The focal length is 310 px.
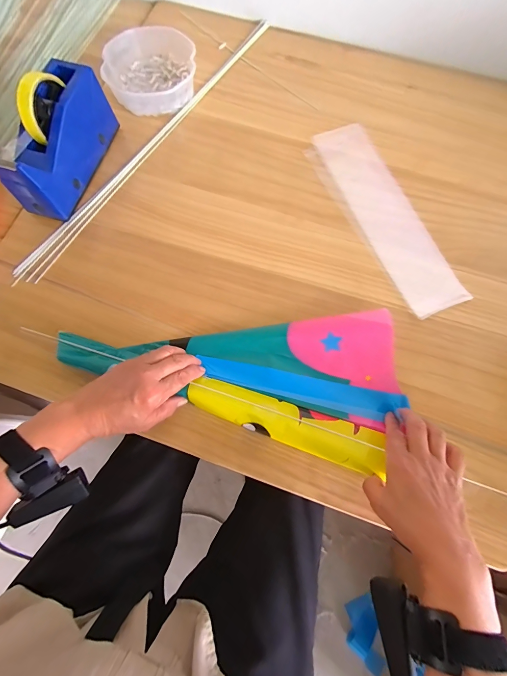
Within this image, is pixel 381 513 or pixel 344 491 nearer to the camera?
pixel 381 513

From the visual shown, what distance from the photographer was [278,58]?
0.594 metres

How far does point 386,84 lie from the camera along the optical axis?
1.925 ft

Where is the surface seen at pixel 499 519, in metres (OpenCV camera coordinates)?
(0.288, 0.212, 0.367)

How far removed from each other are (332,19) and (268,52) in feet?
1.556

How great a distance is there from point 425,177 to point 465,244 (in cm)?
13.5

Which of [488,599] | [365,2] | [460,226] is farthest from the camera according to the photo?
[365,2]

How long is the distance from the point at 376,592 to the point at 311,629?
4.06 inches

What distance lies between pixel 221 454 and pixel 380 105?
0.657 meters

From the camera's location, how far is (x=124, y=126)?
1.758 feet

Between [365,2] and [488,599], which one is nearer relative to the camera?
[488,599]

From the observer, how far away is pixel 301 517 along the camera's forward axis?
38.5cm

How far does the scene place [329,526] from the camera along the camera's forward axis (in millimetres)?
835

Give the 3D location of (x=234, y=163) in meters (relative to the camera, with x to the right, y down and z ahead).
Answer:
(-0.030, -0.285, 0.511)

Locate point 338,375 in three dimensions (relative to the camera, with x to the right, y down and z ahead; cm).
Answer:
(11.2, 5.0, 41.3)

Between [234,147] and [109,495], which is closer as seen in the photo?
[109,495]

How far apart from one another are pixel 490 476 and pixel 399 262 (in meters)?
0.302

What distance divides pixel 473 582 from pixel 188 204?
54.2 centimetres

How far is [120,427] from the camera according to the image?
0.337 metres

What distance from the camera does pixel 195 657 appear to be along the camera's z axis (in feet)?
1.007

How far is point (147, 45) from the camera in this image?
54.6 centimetres

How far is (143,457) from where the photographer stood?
411mm

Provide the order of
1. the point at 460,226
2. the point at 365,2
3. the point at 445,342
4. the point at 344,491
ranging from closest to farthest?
the point at 344,491, the point at 445,342, the point at 460,226, the point at 365,2
